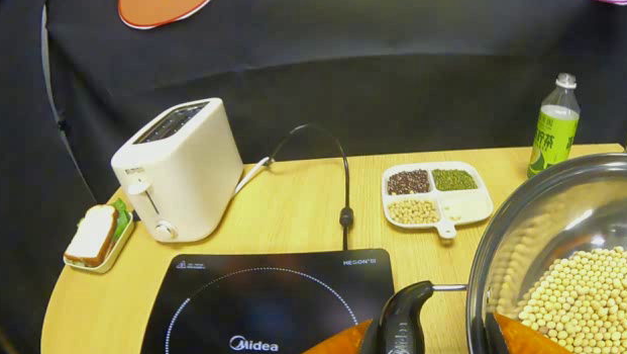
Prompt: Estimate the camera's range to the black side handle at 402,349. [m]
Response: ~0.109 m

Prompt: which one is more distant the surface at 284,281 or the surface at 243,185
Response: the surface at 243,185

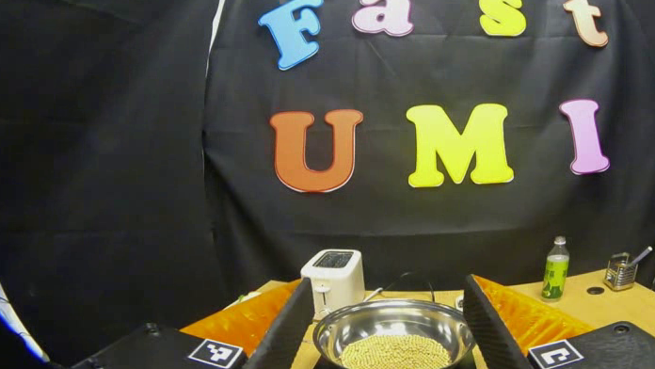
Prompt: Estimate the camera's range to the surface at 561,234. [m]
Response: ~0.748 m

Prompt: which one is more distant the toaster at 331,278 or the pot at 393,336
Response: the toaster

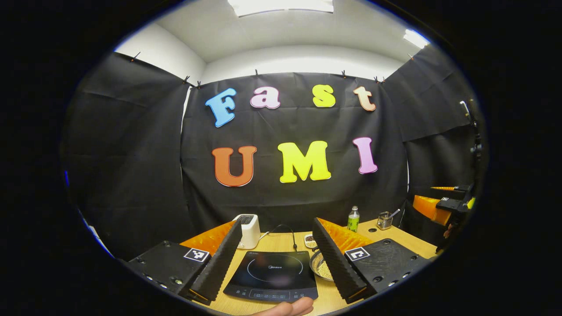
Prompt: Estimate the camera's range to the surface at 305,248. [m]
Response: ~0.554 m

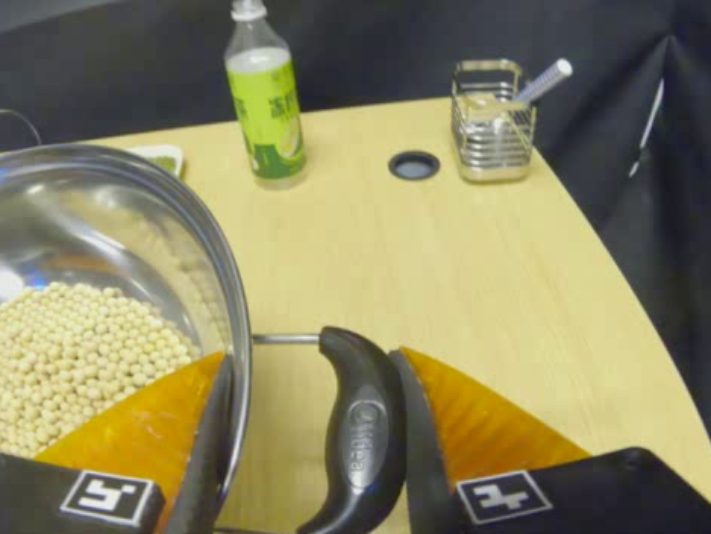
Prompt: Estimate the camera's range to the wooden worktop at 499,278. [m]
Response: ~0.390 m

